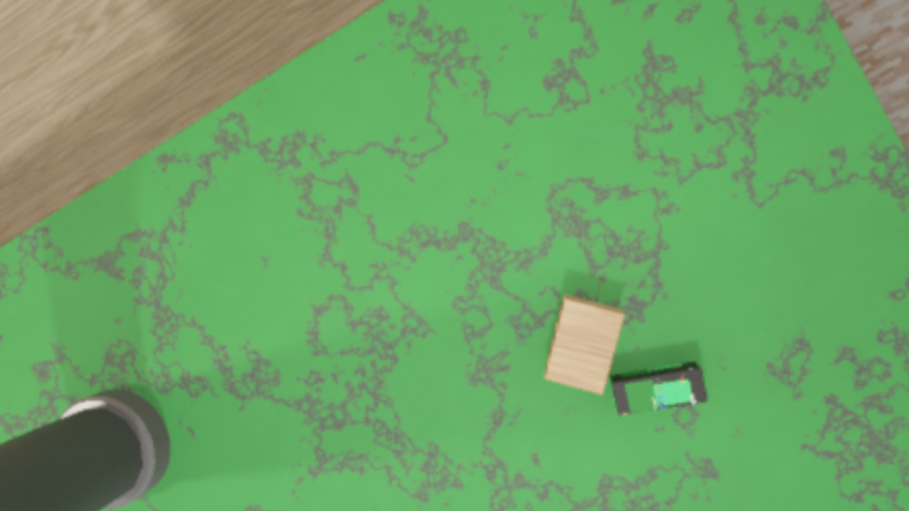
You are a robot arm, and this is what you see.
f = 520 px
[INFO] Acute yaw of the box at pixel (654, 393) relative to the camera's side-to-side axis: 12°
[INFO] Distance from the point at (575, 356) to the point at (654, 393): 57 millimetres
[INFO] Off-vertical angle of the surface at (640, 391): 89°
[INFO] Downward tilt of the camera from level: 78°
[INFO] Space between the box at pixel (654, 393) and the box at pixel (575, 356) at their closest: 4 millimetres
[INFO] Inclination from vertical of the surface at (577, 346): 90°
